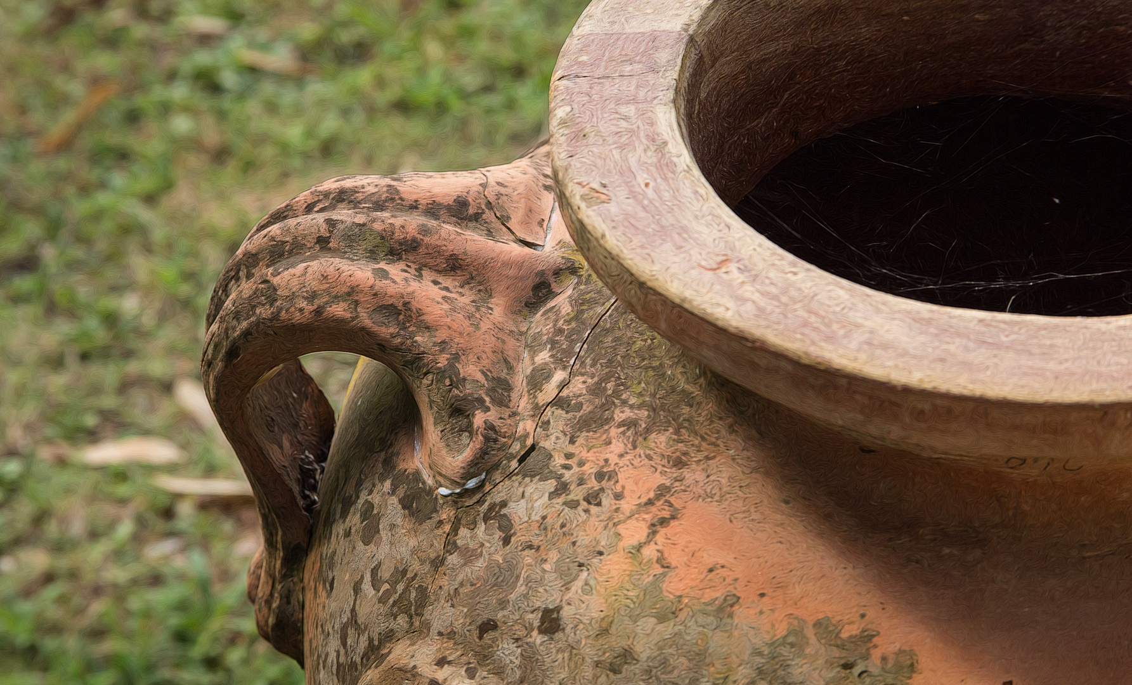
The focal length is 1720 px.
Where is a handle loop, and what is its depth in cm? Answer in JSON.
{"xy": [392, 311], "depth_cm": 53.0}
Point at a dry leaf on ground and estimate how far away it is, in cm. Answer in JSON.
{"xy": [132, 452], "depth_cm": 100.3}
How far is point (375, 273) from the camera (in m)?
0.53
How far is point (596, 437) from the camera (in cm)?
51.4
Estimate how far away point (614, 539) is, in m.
0.50
